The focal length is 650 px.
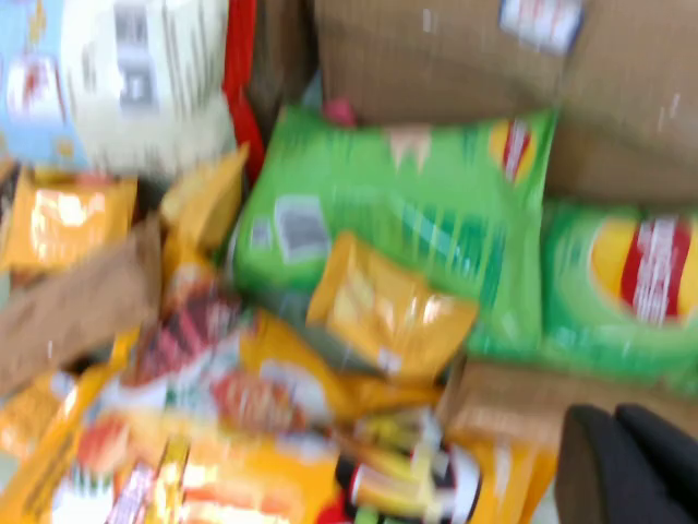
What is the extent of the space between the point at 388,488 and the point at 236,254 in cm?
17.1

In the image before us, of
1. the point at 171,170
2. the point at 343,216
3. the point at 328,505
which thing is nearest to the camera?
the point at 328,505

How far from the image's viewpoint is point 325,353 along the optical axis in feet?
1.293

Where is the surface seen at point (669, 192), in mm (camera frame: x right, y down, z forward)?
(188, -50, 382)

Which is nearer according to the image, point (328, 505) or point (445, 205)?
point (328, 505)

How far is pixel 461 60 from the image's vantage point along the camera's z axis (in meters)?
0.366

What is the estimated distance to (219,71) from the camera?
36.1 centimetres

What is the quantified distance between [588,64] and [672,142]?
0.205 ft

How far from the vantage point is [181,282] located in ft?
1.106

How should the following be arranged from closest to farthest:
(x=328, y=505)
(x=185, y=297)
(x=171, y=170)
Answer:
(x=328, y=505), (x=185, y=297), (x=171, y=170)

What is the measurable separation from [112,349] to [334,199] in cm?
13.9

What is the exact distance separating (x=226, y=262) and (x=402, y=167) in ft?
0.406

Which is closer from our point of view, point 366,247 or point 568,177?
point 366,247

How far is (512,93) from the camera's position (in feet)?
1.217

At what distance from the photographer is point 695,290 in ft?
1.081

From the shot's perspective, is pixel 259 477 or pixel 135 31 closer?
pixel 259 477

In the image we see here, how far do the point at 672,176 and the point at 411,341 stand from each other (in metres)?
0.175

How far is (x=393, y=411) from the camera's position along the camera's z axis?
336 mm

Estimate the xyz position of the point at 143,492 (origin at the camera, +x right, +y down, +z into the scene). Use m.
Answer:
(-0.082, 0.088, 0.272)

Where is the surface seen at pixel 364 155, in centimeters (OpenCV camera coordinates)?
(1.1, -6.6, 35.0)

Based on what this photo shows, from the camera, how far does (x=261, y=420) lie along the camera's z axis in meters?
0.293

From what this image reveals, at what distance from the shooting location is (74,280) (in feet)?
1.161

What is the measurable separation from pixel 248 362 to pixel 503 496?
13.4 cm
